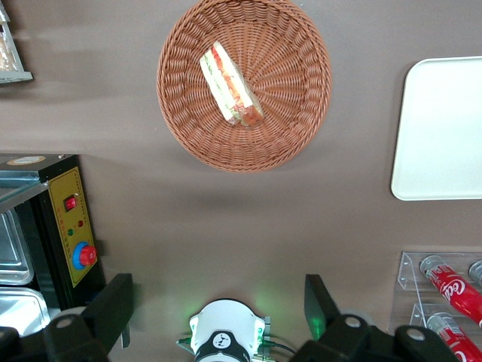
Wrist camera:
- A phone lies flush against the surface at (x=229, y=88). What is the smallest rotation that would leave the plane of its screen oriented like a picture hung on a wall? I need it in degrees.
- About 48°.
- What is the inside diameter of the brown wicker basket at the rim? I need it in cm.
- About 27.4 centimetres.
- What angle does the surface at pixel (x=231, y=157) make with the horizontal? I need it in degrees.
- About 55°.
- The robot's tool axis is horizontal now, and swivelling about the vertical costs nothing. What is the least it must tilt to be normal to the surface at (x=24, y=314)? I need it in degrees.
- About 85°.
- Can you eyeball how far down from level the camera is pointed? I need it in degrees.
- About 70°.
